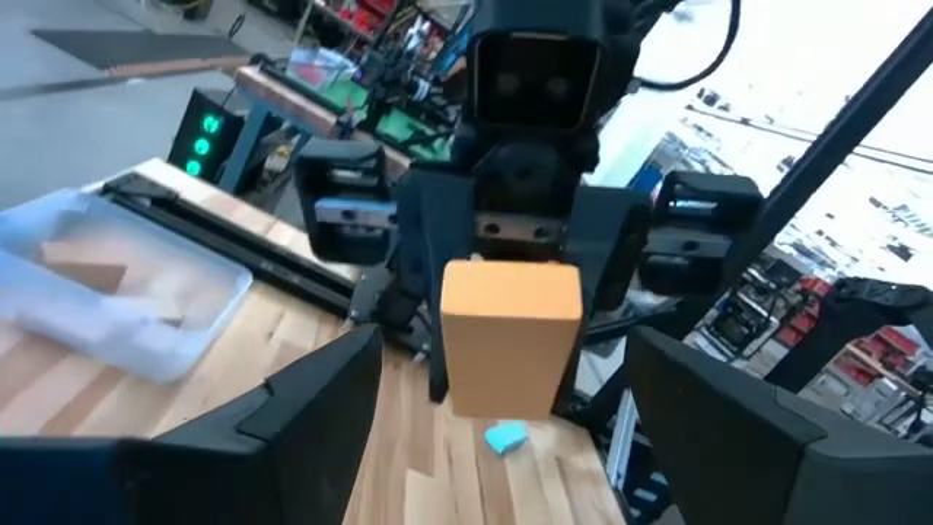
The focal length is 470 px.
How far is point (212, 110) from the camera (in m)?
2.140
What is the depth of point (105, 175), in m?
2.047
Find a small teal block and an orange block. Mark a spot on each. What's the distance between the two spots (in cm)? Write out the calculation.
Small teal block: pixel (506, 435), depth ~ 59.4 cm
Orange block: pixel (510, 301), depth ~ 11.1 cm
Difference in the image plane ~ 20.7 cm
Depth difference = 59.4 - 11.1 = 48.3 cm
Straight-line distance = sqrt(difference in the image plane**2 + depth difference**2) = sqrt(20.7**2 + 48.3**2) = 52.5 cm
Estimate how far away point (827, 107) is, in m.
3.497
